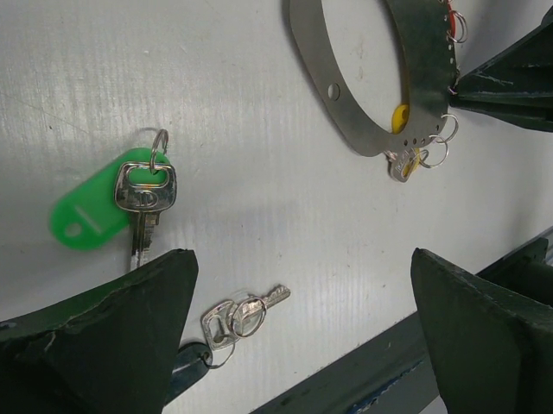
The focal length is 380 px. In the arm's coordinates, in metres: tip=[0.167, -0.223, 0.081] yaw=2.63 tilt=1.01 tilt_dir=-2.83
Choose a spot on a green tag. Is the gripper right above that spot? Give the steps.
Green tag: pixel (87, 217)
Where the gripper would land: (226, 234)
Gap right in the picture ~ -0.059 m
Gap up in the picture ~ 0.017 m
Picture right, in the arm's axes = (cos(yaw), sin(yaw)) = (cos(2.63), sin(2.63)) = (-0.872, 0.490)
Picture up, in the arm's axes = (-sin(yaw), cos(yaw)) = (-0.490, -0.872)
Move = gap right * picture right + gap up * picture up = -0.059 * (-0.872, 0.490) + 0.017 * (-0.490, -0.872) = (0.043, -0.044) m
Goal = tip + move = (0.167, -0.223) + (0.043, -0.044) = (0.210, -0.267) m
Distance to move = sqrt(0.043**2 + (-0.044)**2) = 0.062 m
Lined up (within 0.02 m)? 0.062 >= 0.02, so no
